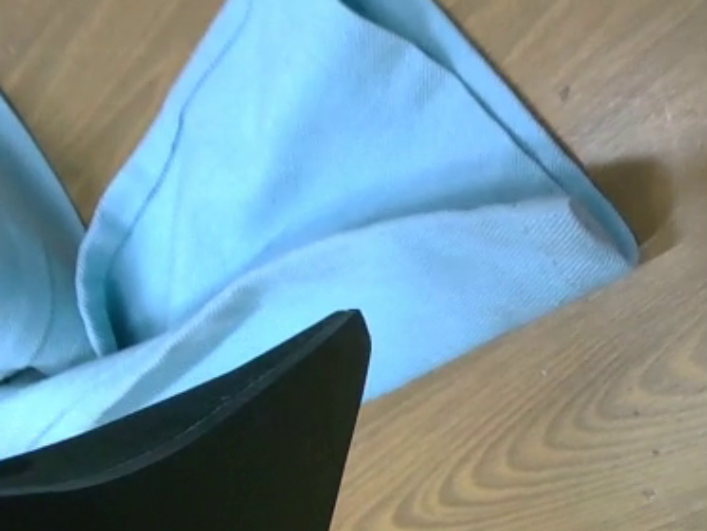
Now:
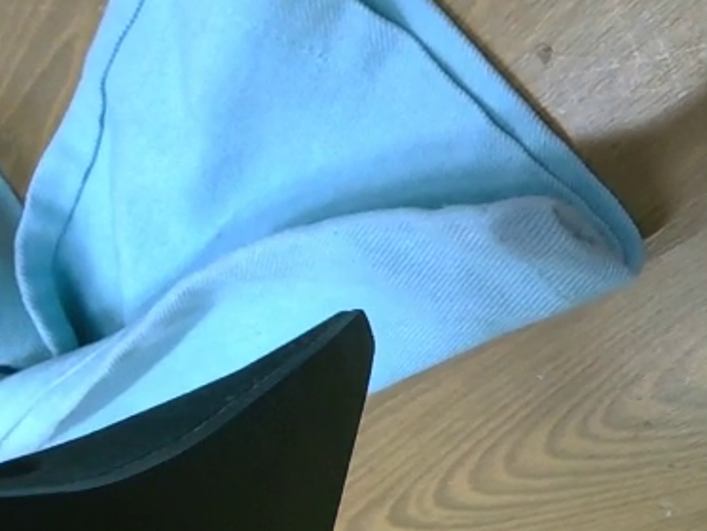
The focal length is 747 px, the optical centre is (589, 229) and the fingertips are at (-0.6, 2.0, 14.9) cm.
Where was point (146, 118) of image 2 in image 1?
[220, 141]
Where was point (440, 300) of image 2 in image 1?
[466, 293]
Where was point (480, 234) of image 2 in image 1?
[507, 228]
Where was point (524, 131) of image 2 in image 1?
[543, 154]
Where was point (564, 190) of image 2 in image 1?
[575, 200]
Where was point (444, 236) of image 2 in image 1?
[476, 231]
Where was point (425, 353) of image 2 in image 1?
[446, 347]
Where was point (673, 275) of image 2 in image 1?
[662, 277]
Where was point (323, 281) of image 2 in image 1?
[364, 279]
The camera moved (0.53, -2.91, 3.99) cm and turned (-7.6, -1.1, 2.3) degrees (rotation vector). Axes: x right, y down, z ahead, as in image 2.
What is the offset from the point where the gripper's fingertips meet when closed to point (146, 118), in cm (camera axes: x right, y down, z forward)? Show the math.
Same point in image 1: (220, 141)
Lens distortion: small
With the camera's turn undone = (220, 141) rotated by (7.6, 1.1, -2.3) degrees = (224, 55)
Parallax in x = 224 - 146 = 78 px
Pixels from centre = 224 - 589 = -365 px
Depth = (focal length · move right - pixels from centre · move ahead) / parallax = (747 · 0.53 - (-365) · 3.99) / 78 = (395.91 - (-1456.35)) / 78 = 1852.26 / 78 = 23.7 cm
Right of the camera ≈ -14.2 cm
Down from the camera ≈ -3.6 cm
Offset = (right, down, depth) - fingertips = (-14.2, -3.6, 23.7) - (-0.6, 2.0, 14.9) = (-13.6, -5.6, 8.8) cm
Would closing now pinch that exact spot? no
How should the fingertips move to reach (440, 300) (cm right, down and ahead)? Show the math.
Same point in image 1: (466, 293)
Lens distortion: small
With the camera's turn undone = (466, 293) rotated by (7.6, 1.1, -2.3) degrees = (482, 198)
Parallax in y = 198 - 300 = -102 px
Pixels from centre = 198 - 229 = -31 px
Depth = (focal length · move down - pixels from centre · move ahead) / parallax = (747 · (-2.91) - (-31) · 3.99) / (-102) = (-2173.77 - (-123.69)) / (-102) = -2050.08 / (-102) = 20.1 cm
Right of the camera = (x - centre x) · depth / focal length = (440 - 589) · 20.1 / 747 = -4.0 cm
Down from the camera = (y - centre y) · depth / focal length = (300 - 229) · 20.1 / 747 = 1.9 cm
Offset = (right, down, depth) - fingertips = (-4.0, 1.9, 20.1) - (-0.6, 2.0, 14.9) = (-3.4, -0.1, 5.2) cm
Would closing now pinch that exact spot? no
